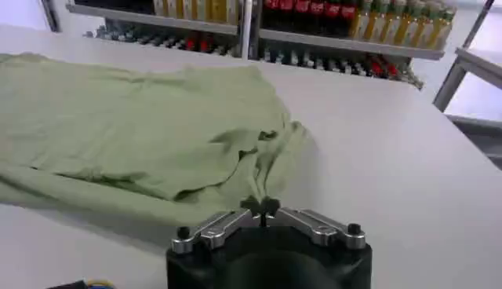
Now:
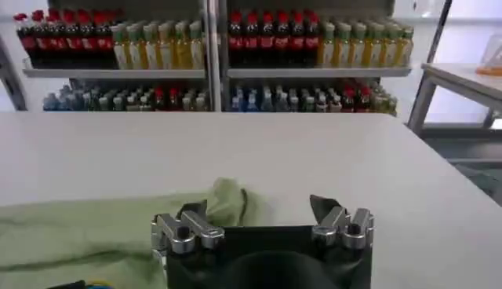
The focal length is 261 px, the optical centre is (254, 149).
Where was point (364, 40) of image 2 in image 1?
[401, 16]
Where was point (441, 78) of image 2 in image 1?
[474, 65]
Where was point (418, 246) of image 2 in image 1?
[410, 177]
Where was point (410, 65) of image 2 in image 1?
[444, 49]
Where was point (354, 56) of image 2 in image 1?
[388, 32]
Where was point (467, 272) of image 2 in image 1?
[446, 199]
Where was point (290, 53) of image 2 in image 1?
[324, 20]
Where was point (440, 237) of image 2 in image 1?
[431, 175]
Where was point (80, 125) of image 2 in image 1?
[126, 53]
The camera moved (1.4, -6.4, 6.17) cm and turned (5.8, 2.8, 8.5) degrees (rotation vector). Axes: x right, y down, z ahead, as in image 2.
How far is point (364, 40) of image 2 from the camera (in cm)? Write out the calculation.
In image 1: (401, 16)
Lens distortion: small
Without the rotation = (401, 16) rotated by (-5.8, -2.8, -8.5) degrees = (361, 33)
Disparity in y = 33 - 40 = -7 px, too small to triangulate
Depth by eye ≈ 120.6 cm
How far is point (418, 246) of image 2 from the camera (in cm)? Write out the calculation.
In image 1: (410, 177)
Lens distortion: small
Without the rotation = (410, 177) rotated by (-5.8, -2.8, -8.5) degrees = (399, 181)
Disparity in y = 181 - 246 = -65 px
Pixels from centre = 181 - 149 = 32 px
Depth = (focal length × move down - pixels from centre × move ahead) / disparity = (261 × (-6.4) - 32 × 6.17) / (-65) = (-1670.4 - 197.44) / (-65) = -1867.84 / (-65) = 28.7 cm
